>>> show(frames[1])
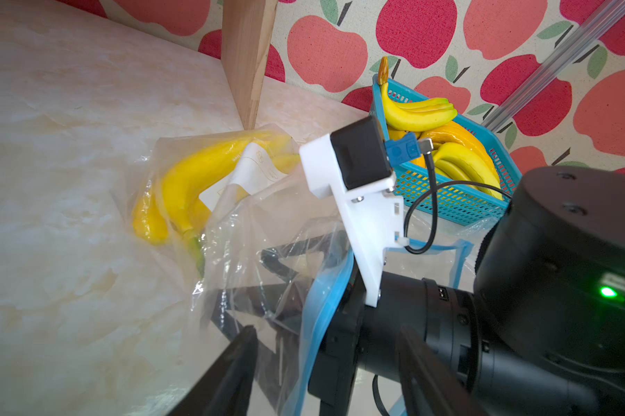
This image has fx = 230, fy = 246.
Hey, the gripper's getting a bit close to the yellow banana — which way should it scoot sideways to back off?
left
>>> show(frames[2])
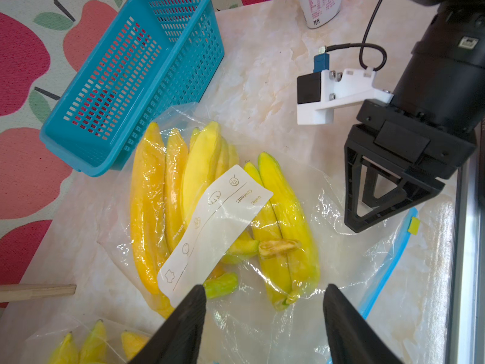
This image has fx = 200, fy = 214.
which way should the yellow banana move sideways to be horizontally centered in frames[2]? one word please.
right
